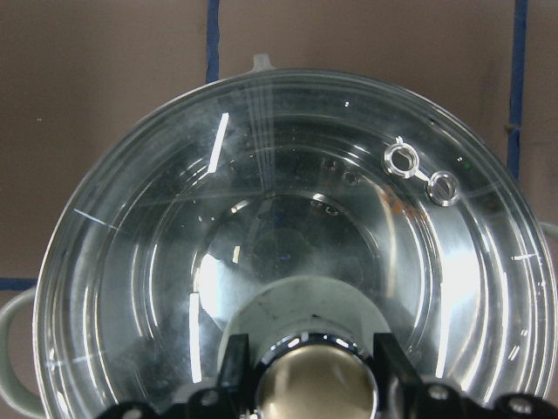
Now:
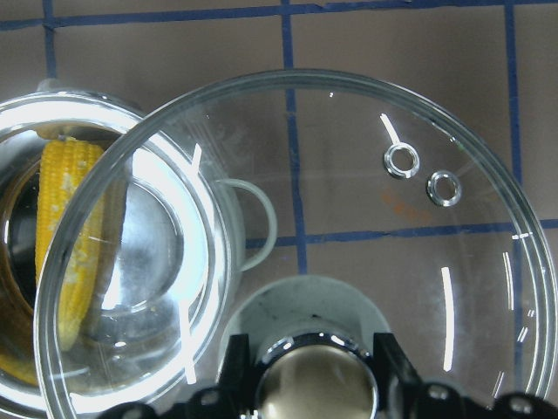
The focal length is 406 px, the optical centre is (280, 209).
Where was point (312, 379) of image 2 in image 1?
moved
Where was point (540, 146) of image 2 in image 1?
out of view
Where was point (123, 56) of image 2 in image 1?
[307, 34]
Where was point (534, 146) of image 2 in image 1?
out of view
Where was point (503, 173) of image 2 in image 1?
moved
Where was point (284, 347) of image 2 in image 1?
moved
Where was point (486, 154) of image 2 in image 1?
moved
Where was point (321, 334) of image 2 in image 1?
moved
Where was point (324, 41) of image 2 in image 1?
out of view
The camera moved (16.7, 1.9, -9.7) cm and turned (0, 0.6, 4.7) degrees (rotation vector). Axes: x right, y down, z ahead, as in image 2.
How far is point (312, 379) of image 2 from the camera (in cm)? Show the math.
Match in image 1: it moved, so can't triangulate
Depth: about 12.8 cm
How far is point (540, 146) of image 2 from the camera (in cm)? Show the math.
Match in image 1: out of view, so can't triangulate
Depth: about 43.1 cm
